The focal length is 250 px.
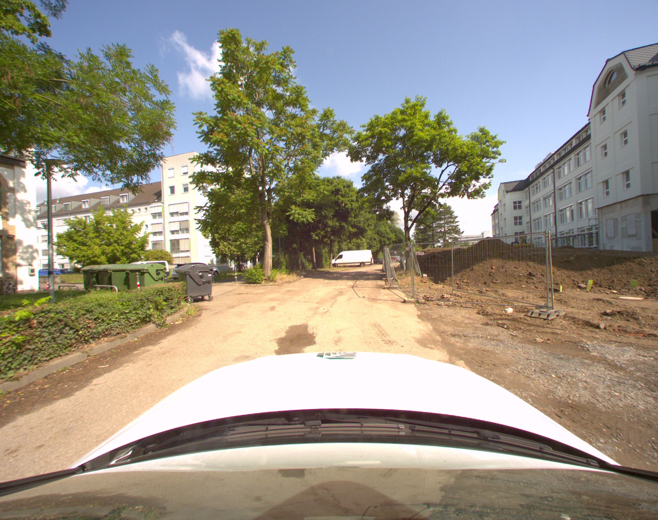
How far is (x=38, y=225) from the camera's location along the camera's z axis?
49.8 feet

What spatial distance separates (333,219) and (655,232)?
34.5 m

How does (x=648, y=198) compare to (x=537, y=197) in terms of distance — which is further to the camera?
(x=537, y=197)

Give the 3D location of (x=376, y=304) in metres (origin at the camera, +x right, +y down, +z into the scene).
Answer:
(1.37, 1.46, 7.91)

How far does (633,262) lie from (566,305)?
5.33 meters

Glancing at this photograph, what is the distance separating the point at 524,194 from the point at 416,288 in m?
69.9

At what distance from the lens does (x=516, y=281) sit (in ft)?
33.2

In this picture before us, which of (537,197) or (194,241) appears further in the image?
(537,197)

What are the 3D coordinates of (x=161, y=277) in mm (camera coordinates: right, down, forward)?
(-8142, 884, 11631)

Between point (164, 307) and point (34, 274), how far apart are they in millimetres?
16914

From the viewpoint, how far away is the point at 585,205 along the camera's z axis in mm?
37246

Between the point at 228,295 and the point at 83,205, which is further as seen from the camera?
the point at 83,205

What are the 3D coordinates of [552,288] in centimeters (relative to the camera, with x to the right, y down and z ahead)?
(798, 106, 899)

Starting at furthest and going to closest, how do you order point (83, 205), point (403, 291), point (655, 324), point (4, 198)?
point (83, 205) → point (4, 198) → point (403, 291) → point (655, 324)

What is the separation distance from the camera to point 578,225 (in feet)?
127

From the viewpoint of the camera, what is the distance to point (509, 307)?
22.4ft

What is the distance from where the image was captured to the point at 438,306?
7255 millimetres

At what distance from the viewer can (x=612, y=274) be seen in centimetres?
922

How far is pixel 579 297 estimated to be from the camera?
25.1ft

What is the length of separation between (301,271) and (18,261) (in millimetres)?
17136

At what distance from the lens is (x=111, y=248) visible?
1097 inches

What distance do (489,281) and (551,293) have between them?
2.50 meters

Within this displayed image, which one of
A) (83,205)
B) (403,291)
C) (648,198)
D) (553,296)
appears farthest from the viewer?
(83,205)
